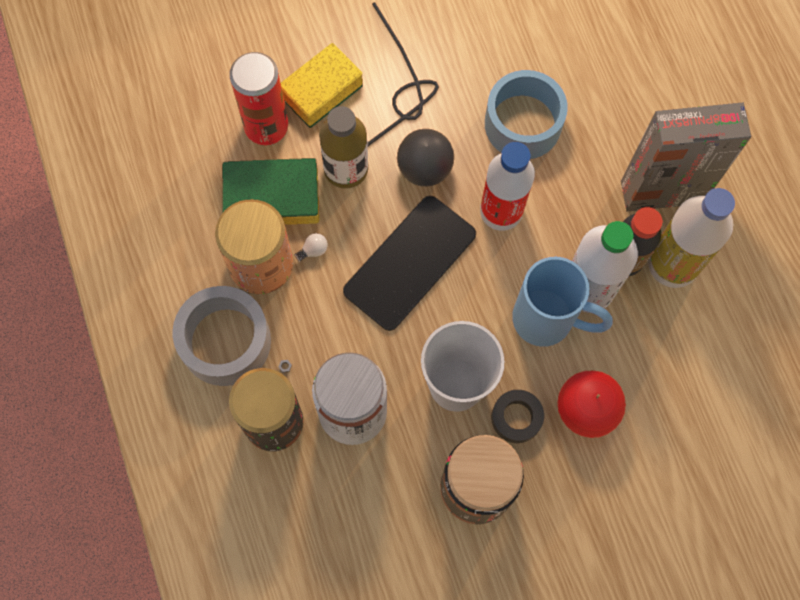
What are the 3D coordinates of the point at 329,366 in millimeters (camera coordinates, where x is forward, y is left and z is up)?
(1108, 70, -66)

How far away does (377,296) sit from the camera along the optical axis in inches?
49.54

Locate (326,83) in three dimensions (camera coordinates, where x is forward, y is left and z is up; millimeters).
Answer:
(1308, 86, 255)

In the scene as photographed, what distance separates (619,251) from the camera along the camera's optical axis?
1.112 meters

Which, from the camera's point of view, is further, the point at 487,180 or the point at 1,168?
the point at 1,168

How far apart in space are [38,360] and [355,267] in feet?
2.952

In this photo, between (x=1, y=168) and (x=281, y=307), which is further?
(x=1, y=168)

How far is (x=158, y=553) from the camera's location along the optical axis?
118.1 cm

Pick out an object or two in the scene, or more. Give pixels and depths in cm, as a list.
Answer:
- can (254, 246): 116.7 cm

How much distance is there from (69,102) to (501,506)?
0.708m

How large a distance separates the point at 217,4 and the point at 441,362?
534mm

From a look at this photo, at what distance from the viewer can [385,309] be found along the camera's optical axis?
125.4 cm

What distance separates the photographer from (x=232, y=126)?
1.328m

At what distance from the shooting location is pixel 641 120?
4.379 feet

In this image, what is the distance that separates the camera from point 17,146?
6.781 feet

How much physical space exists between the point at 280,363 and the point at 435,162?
28.4 cm

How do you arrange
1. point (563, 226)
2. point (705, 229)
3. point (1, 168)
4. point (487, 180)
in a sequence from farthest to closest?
point (1, 168)
point (563, 226)
point (487, 180)
point (705, 229)

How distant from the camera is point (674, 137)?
112.8 cm
